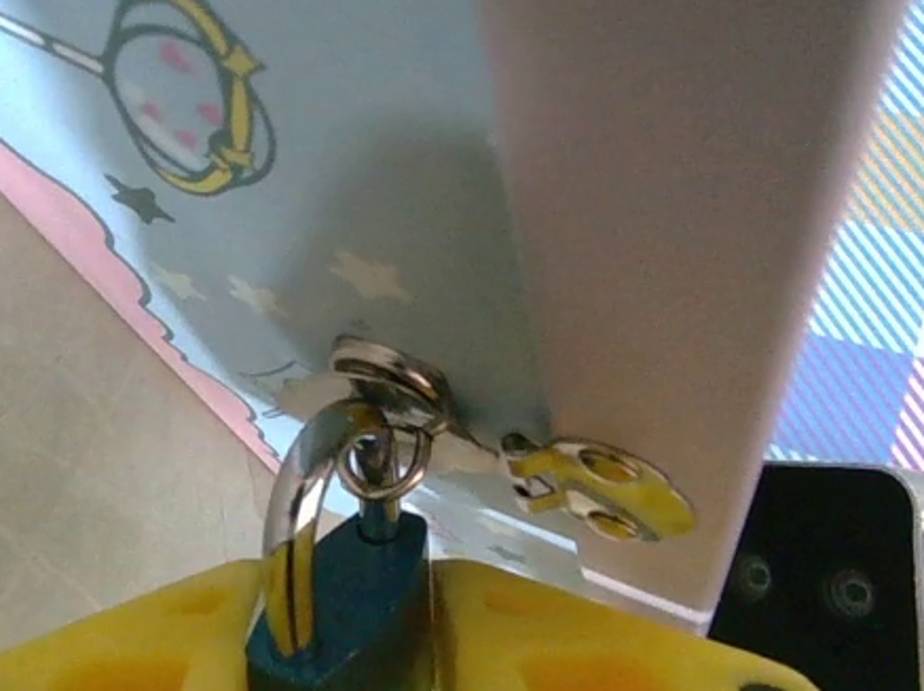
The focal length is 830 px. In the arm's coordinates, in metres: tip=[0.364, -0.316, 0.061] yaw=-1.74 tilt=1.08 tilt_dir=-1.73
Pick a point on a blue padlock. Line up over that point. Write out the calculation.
Blue padlock: at (360, 590)
Spot straight below the gripper: (85, 495)
Gap right in the picture ≈ -0.008 m (measured in the arm's xy plane; from this camera angle, the point appears right of the landing spot)
Gap up in the picture ≈ 0.013 m (measured in the arm's xy plane; from this camera angle, the point appears below the landing spot)
Picture right, in the arm's axes = (cos(yaw), sin(yaw)) = (cos(-1.74), sin(-1.74)) = (-0.168, -0.986)
Picture up, in the arm's axes = (-sin(yaw), cos(yaw)) = (0.986, -0.168)
Move = gap right * picture right + gap up * picture up = -0.008 * (-0.168, -0.986) + 0.013 * (0.986, -0.168) = (0.014, 0.006) m
Target = tip + move = (0.364, -0.316) + (0.014, 0.006) = (0.378, -0.310) m
Length of the move = sqrt(0.014^2 + 0.006^2) = 0.015 m
Lined up before moving (within 0.02 m)? 0.015 < 0.02, so yes
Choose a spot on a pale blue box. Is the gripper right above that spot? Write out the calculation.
Pale blue box: at (316, 32)
Spot straight below the gripper: (85, 495)
Gap right in the picture ≈ -0.019 m (measured in the arm's xy plane; from this camera angle, the point appears right of the landing spot)
Gap up in the picture ≈ 0.065 m
Picture right, in the arm's axes = (cos(yaw), sin(yaw)) = (cos(-1.74), sin(-1.74)) = (-0.168, -0.986)
Picture up, in the arm's axes = (-sin(yaw), cos(yaw)) = (0.986, -0.168)
Move = gap right * picture right + gap up * picture up = -0.019 * (-0.168, -0.986) + 0.065 * (0.986, -0.168) = (0.067, 0.008) m
Target = tip + move = (0.364, -0.316) + (0.067, 0.008) = (0.431, -0.308) m
Length of the move = sqrt(0.067^2 + 0.008^2) = 0.067 m
Lined up (within 0.02 m)? 0.067 >= 0.02, so no
